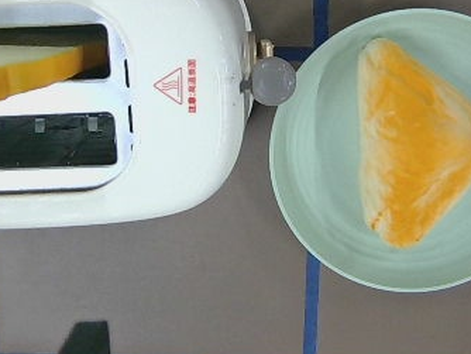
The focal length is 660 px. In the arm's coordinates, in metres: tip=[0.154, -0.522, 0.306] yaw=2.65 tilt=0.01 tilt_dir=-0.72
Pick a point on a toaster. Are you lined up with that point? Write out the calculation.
Toaster: pixel (133, 140)
Going straight down, the gripper lands at: (280, 135)
Offset right in the picture ≈ -0.071 m
Offset up in the picture ≈ 0.022 m
Picture right, in the arm's axes = (cos(yaw), sin(yaw)) = (cos(2.65), sin(2.65)) = (-0.882, 0.472)
Picture up, in the arm's axes = (-sin(yaw), cos(yaw)) = (-0.472, -0.882)
Move = offset right * picture right + offset up * picture up = -0.071 * (-0.882, 0.472) + 0.022 * (-0.472, -0.882) = (0.052, -0.053) m
Target = tip + move = (0.154, -0.522) + (0.052, -0.053) = (0.206, -0.575) m
Length of the move = sqrt(0.052^2 + (-0.053)^2) = 0.074 m
Lined up (within 0.02 m)? 0.074 >= 0.02, so no
